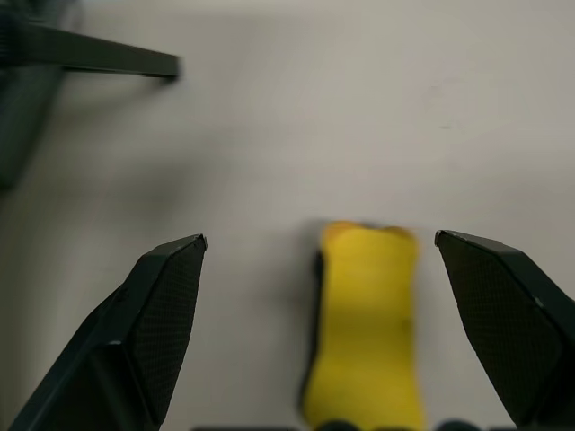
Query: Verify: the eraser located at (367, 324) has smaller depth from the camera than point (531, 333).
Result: no
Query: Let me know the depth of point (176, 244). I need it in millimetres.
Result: 90mm
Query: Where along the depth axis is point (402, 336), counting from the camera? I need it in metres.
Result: 0.124m
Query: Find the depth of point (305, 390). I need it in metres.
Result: 0.125m
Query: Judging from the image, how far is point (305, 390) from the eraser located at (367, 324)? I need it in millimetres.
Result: 32mm
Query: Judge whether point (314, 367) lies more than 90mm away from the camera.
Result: yes
